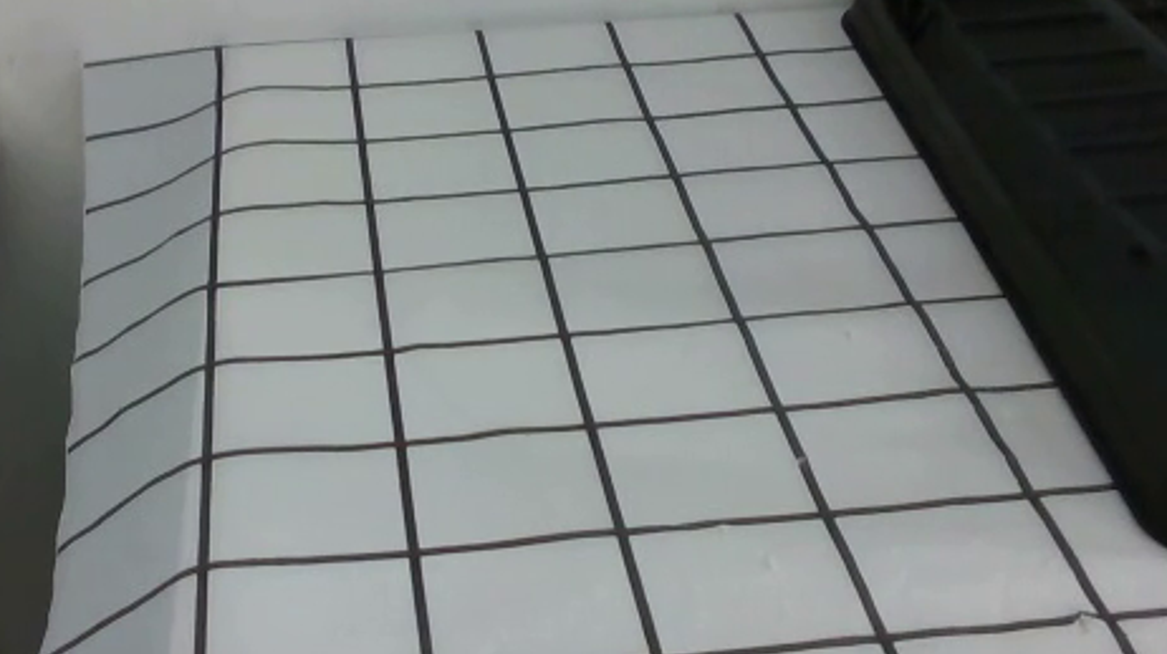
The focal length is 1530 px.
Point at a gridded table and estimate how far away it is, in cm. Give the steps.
Position in the image: (476, 556)
Edges: (66, 510), (1122, 510)
Size in the image = 1122 - 66 = 1056 px
Actual size ≈ 25.9 cm
Distance = focal length × actual size / size in the image = 1530 × 25.9 / 1056 = 37.5 cm
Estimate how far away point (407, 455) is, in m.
0.40
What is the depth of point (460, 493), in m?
0.38
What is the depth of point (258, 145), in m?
0.53
